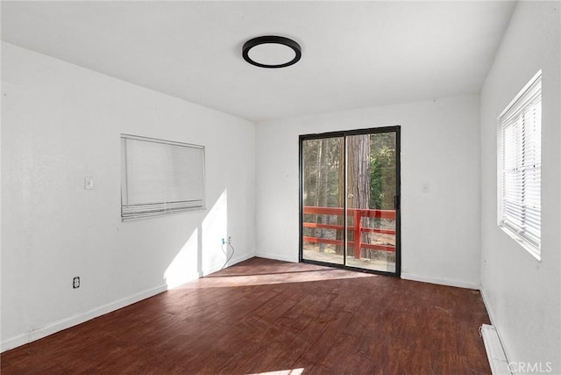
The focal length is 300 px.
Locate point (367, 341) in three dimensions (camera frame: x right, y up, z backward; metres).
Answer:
(0.76, -1.33, -2.57)

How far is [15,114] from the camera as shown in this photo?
248 centimetres

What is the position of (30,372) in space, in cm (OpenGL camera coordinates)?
(-182, -135, -215)

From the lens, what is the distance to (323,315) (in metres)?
3.06

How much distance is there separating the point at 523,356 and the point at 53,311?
368 cm

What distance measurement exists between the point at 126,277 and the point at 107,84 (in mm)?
2119

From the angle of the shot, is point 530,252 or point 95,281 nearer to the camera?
point 530,252

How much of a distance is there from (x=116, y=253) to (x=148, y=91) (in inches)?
75.3

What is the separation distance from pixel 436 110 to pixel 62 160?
4.42 meters

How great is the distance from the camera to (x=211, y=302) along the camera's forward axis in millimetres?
3416

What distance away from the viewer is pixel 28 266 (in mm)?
2557

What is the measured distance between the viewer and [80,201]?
2.92m

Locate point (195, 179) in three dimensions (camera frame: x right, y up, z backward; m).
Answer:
(-1.23, 0.11, -4.30)

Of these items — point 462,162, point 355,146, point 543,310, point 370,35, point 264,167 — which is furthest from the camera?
point 264,167

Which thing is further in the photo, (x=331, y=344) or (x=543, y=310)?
(x=331, y=344)

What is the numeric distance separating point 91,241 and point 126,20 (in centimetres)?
213

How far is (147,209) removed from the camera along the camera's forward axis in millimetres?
3604

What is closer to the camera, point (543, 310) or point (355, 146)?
point (543, 310)

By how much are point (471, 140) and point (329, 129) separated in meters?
1.96

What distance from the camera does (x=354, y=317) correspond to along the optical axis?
3.02 meters

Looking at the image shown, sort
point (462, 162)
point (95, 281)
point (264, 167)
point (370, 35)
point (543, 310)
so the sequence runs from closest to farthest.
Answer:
point (543, 310)
point (370, 35)
point (95, 281)
point (462, 162)
point (264, 167)

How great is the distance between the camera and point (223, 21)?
209 cm

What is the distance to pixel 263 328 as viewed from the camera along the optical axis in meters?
2.80
